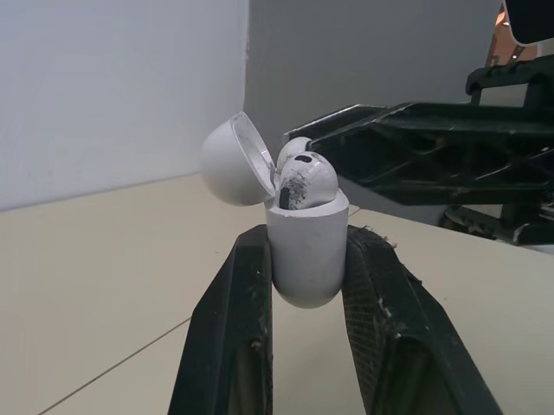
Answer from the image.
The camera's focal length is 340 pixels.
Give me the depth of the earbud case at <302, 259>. I'd estimate 3.1 inches.
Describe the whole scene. Two dark gripper fingers hold an open white earbud case above a pale surface. A second dark gripper reaches in from the right, with its tips at the earbuds in the case. Behind them are plain white and grey upright surfaces.
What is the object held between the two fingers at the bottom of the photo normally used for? It is used to store and charge wireless earbuds.
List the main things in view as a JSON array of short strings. ["white earbud case", "earbuds", "dark gripper fingers", "second dark gripper", "pale table surface"]
